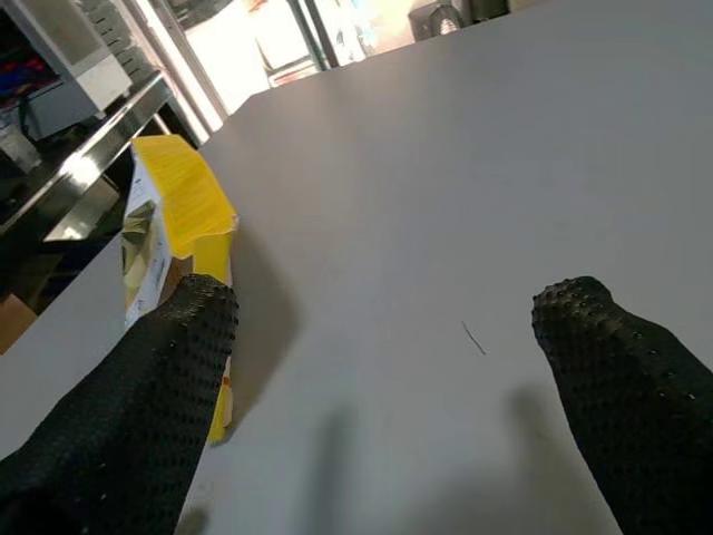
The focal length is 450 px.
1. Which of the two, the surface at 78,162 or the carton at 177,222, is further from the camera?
The surface at 78,162
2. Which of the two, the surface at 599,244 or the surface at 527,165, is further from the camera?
The surface at 527,165
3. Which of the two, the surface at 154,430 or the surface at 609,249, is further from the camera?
The surface at 609,249
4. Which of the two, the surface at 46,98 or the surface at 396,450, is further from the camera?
The surface at 46,98
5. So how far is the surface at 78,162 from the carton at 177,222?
83.6 cm
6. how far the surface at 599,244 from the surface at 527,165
8.4 cm
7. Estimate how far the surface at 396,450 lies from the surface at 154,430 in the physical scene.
12.6 cm
